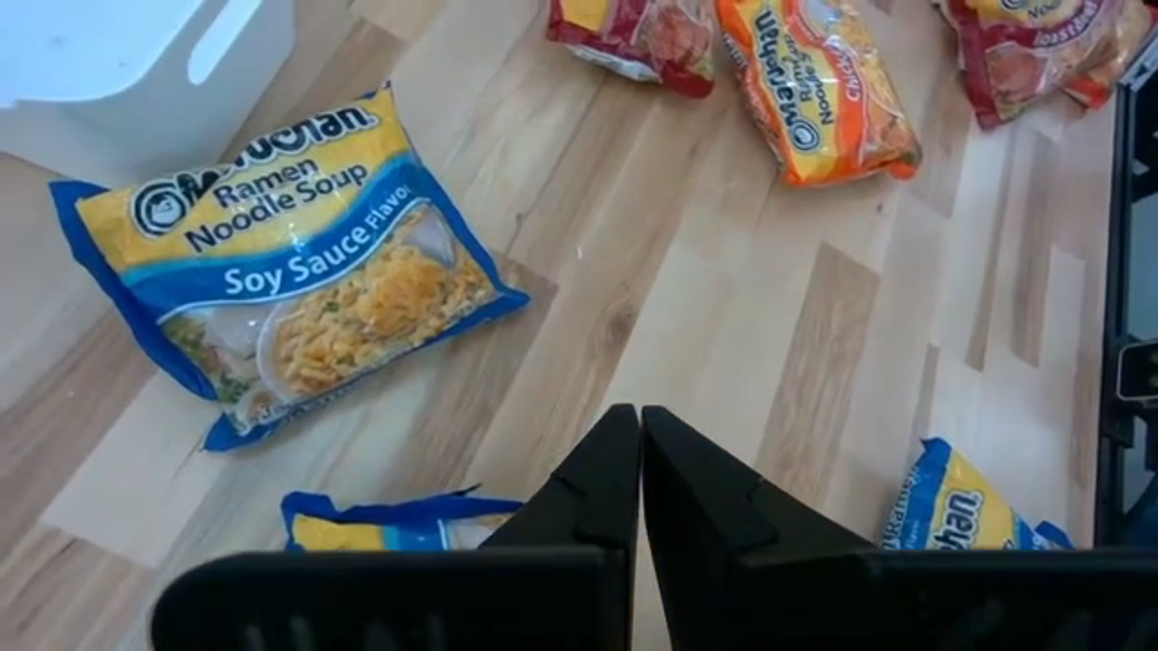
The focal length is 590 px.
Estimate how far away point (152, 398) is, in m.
0.23
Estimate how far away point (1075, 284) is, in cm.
42.9
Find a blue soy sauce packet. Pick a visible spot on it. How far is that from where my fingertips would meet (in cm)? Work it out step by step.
Where the fingertips would meet: at (639, 434), depth: about 11.0 cm
Blue soy sauce packet: at (290, 272), depth: about 21.9 cm
Forward = object depth - fingertip depth = 21.9 - 11.0 = 10.9 cm
Right of the fingertips: about -12.1 cm
Down from the fingertips: about -4.1 cm
Total distance = sqrt(forward^2 + right^2 + down^2) = sqrt(10.9^2 + (-12.1)^2 + (-4.1)^2) = 16.8 cm
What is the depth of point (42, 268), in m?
0.23
